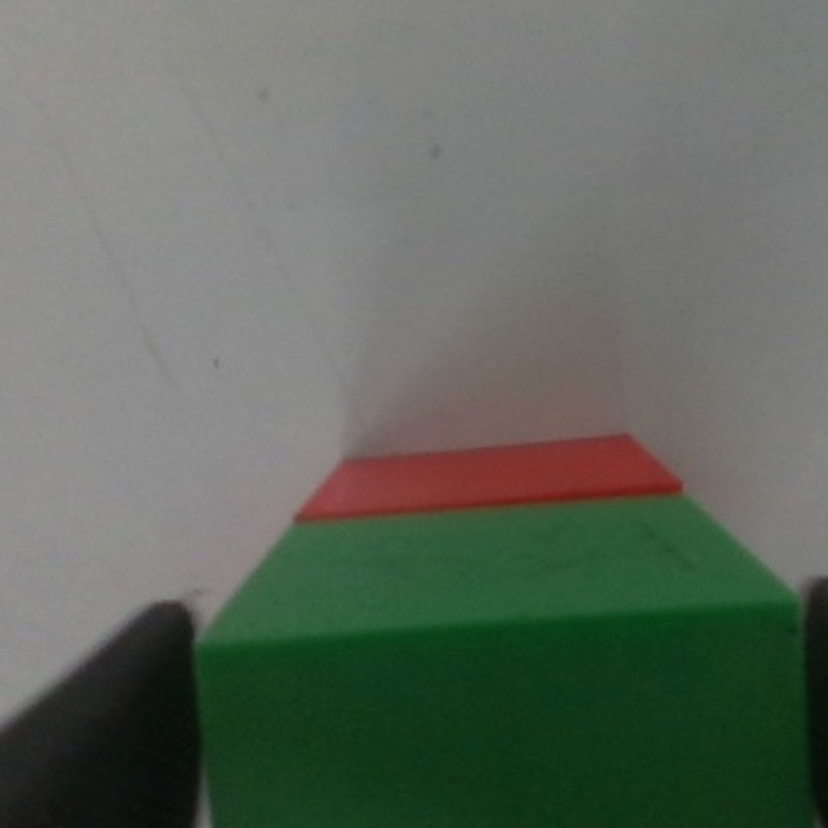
Right now, the green cube at [504, 667] is 2.0 cm from the gripper tips.
Right now, the red cube at [487, 475] is 5.6 cm from the gripper tips.
